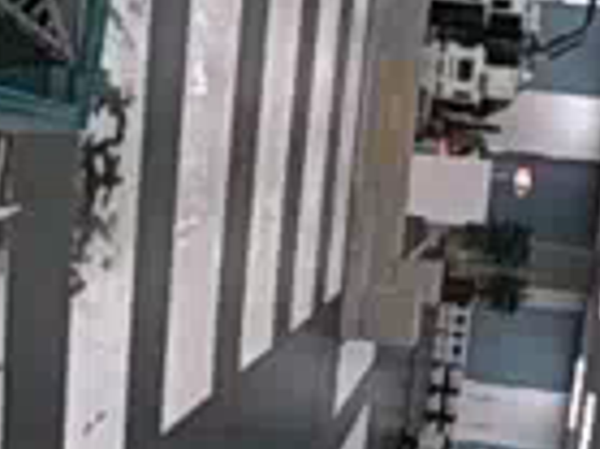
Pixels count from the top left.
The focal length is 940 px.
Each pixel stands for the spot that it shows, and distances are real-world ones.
| point (140,45) to point (148,161) dist | 0.36 metres |
| depth of point (118,304) | 2.84 metres |
| Euclidean distance point (269,377) to point (118,304) | 2.08 metres |
| point (205,170) distance from lens | 3.46 metres |
| depth at point (382,360) | 9.40 metres |
| point (140,45) depth | 2.79 metres |
| depth order point (515,351) vs point (148,161) - farther | point (515,351) |
